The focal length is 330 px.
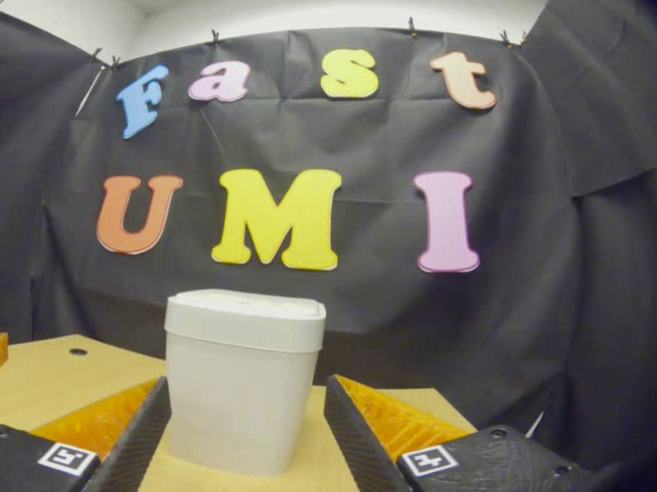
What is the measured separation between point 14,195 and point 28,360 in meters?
0.660

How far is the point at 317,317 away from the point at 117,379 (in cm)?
58.2

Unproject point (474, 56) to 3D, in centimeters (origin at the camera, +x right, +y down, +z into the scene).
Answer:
(58.7, -75.0, 87.8)

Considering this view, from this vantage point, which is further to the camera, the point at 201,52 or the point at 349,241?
the point at 201,52

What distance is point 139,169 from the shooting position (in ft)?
3.029

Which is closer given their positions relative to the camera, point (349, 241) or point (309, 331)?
point (309, 331)

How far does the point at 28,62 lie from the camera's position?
57.6cm

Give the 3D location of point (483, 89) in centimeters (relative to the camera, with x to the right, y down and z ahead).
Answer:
(55.5, -56.7, 85.6)

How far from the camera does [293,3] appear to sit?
1.289 meters

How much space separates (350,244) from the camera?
2.780 ft

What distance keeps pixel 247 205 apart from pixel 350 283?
1.241ft

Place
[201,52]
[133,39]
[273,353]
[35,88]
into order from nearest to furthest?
[273,353], [35,88], [201,52], [133,39]

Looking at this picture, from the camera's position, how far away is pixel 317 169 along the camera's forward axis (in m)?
0.891

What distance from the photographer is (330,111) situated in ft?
3.040

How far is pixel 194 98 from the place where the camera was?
0.966 m

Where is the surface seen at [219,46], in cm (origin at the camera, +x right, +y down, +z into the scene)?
(-39.0, -93.8, 102.0)

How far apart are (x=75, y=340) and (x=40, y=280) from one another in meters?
0.318

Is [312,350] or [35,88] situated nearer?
[312,350]

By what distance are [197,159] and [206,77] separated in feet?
1.342

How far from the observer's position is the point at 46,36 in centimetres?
59.5

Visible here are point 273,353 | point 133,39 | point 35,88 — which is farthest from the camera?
point 133,39

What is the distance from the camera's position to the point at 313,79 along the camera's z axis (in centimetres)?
95.3

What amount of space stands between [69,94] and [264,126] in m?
0.866
